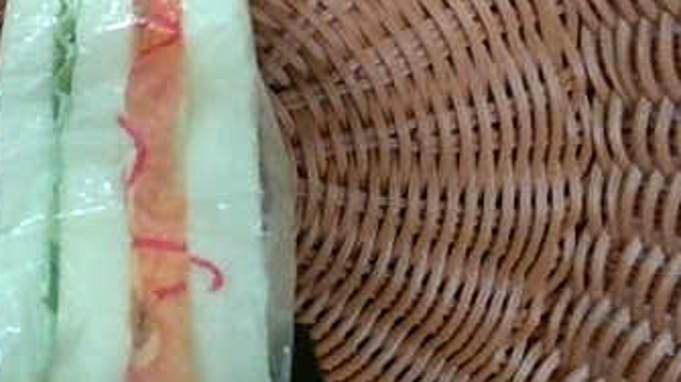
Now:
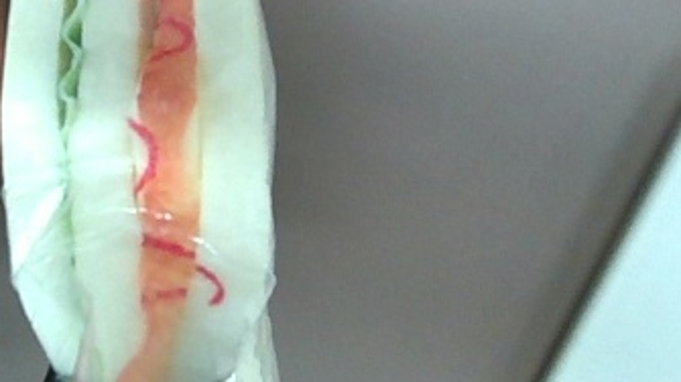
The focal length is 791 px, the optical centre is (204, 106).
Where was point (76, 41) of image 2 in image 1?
moved
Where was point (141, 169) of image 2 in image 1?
moved
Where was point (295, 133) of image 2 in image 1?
out of view
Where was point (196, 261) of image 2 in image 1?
moved
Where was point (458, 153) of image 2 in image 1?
out of view
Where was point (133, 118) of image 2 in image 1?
moved
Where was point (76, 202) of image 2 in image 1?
moved
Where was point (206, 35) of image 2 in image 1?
moved
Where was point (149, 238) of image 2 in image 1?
moved
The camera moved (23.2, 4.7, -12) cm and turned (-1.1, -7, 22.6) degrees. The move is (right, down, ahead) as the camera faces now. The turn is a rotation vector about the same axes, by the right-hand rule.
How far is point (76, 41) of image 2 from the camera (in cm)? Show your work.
Same point in image 1: it moved, so can't triangulate
Depth by eye ≈ 15.0 cm
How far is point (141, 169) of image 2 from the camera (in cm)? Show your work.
Same point in image 1: it moved, so can't triangulate
Depth by eye ≈ 13.5 cm
